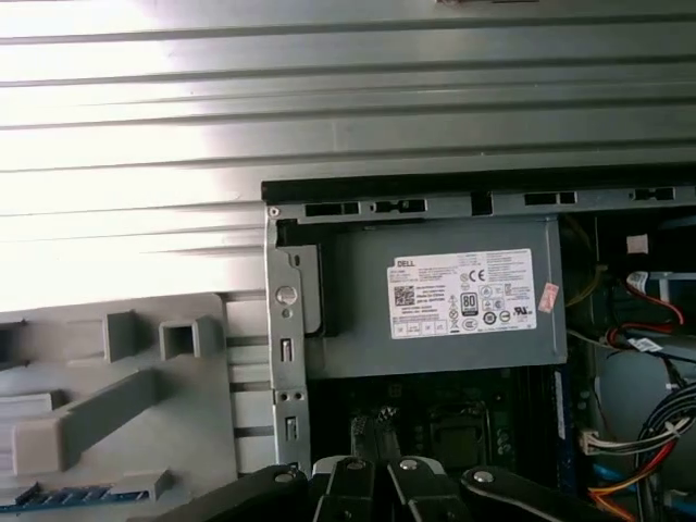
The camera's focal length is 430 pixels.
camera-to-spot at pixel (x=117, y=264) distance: 378mm.
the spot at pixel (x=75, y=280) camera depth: 376mm.
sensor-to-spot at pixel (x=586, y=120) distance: 391mm.
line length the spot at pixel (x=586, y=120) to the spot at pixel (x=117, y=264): 442mm.
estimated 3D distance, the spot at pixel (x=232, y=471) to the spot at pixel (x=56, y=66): 392mm.
